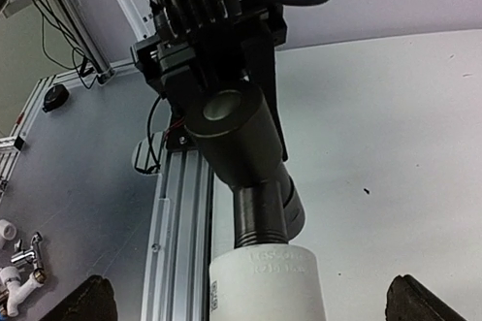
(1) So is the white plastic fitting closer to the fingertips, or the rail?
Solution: the white plastic fitting
